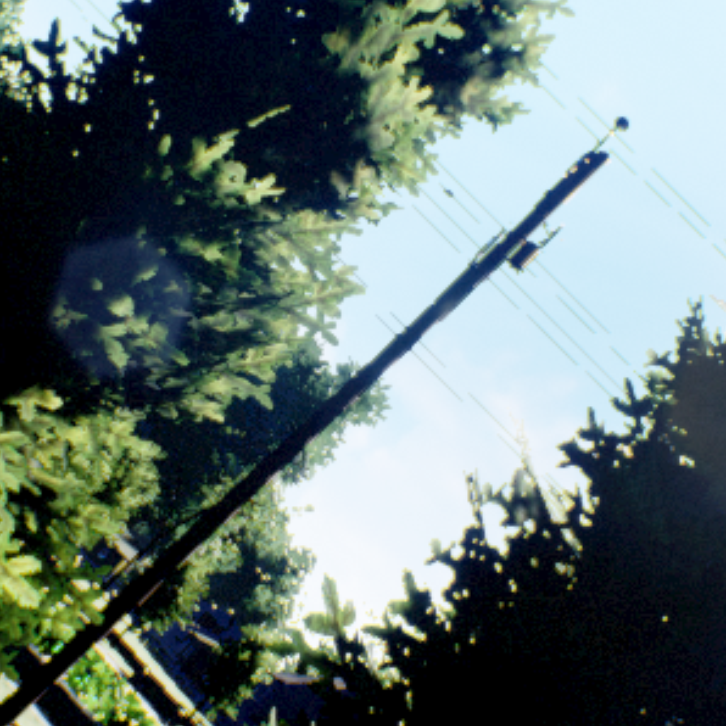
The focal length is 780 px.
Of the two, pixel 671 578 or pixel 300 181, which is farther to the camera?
pixel 300 181

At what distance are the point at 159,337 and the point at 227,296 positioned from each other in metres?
1.63

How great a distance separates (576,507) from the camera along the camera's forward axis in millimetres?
6381

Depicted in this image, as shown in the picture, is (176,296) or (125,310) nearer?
(125,310)

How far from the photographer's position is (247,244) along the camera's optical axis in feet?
20.4

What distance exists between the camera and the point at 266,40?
659cm

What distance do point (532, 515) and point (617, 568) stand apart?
88 centimetres

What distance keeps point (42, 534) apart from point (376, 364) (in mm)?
4557

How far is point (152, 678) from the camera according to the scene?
45926mm

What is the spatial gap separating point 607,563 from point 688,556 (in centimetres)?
64

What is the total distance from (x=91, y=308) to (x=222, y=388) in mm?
1270

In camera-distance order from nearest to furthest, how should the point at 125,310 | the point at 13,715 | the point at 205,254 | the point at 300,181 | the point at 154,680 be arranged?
the point at 125,310
the point at 205,254
the point at 300,181
the point at 13,715
the point at 154,680

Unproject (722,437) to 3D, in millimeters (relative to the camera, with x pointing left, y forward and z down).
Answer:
(-2980, 6707, 601)

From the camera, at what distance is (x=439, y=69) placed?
7.42 m

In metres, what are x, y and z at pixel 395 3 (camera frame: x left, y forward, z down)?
(-0.23, 5.78, -2.72)

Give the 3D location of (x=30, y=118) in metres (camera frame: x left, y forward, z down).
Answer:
(2.28, 5.14, -1.68)

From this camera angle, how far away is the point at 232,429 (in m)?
74.0

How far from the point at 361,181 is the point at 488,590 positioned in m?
3.61

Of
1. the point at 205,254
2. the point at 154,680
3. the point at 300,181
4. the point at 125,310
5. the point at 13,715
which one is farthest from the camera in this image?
the point at 154,680

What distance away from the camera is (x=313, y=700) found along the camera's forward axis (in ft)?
211

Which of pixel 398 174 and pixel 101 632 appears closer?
pixel 398 174

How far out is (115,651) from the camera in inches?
1947

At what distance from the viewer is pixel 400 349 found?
931 centimetres
